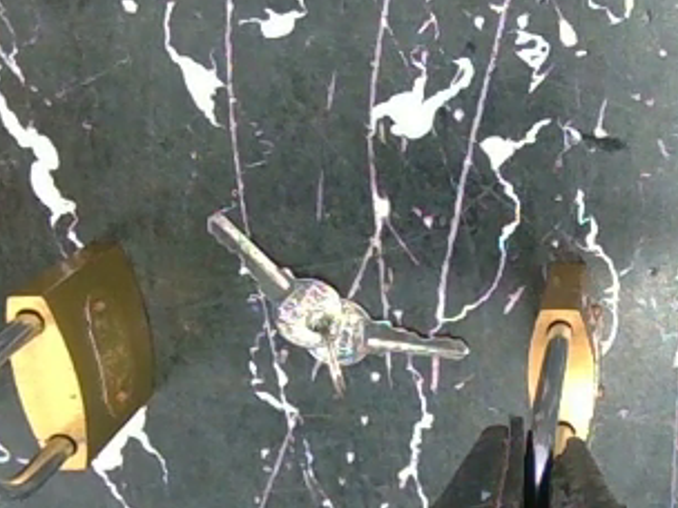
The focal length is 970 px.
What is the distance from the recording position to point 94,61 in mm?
204

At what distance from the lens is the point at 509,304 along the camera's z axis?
7.85 inches

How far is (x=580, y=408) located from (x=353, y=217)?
63mm

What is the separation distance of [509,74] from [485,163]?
0.018m

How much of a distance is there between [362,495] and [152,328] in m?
0.059

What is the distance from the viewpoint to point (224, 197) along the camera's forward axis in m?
0.207

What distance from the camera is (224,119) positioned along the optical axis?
0.202 meters

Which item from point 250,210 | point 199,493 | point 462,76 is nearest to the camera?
point 462,76

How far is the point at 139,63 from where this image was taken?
20.2 centimetres

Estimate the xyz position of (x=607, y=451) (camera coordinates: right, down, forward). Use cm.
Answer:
(5.9, 4.4, 20.5)

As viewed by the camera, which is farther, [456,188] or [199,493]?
[199,493]

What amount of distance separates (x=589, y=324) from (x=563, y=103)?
0.147ft

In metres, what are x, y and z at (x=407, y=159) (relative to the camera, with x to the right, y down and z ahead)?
(0.014, -0.019, 0.195)

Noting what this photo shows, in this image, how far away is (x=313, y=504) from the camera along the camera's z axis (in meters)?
0.228

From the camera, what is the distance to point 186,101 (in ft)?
0.664

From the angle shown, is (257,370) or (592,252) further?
(257,370)

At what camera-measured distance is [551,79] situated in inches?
7.17

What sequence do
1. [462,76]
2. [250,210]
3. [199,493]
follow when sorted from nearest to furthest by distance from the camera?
[462,76], [250,210], [199,493]

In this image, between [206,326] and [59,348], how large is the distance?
0.035 metres

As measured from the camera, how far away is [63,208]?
21.7 centimetres

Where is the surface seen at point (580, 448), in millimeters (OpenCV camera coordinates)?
(32, 26, 123)

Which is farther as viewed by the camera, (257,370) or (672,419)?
(257,370)

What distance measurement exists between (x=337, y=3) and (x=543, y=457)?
0.102m
